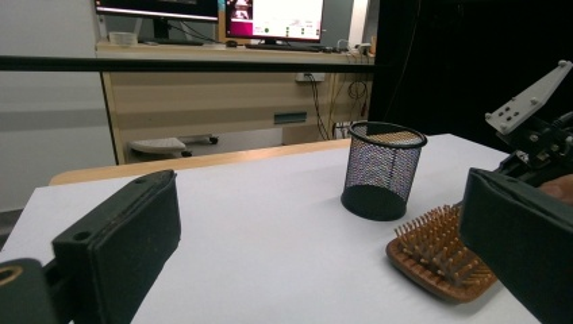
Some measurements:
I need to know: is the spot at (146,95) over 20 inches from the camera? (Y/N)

Y

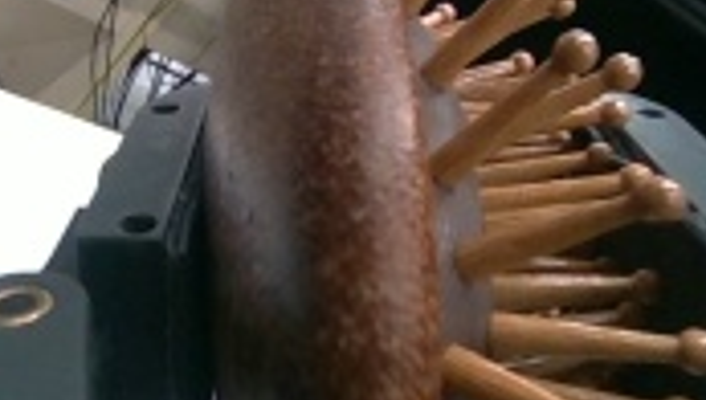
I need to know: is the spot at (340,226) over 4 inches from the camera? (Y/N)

N

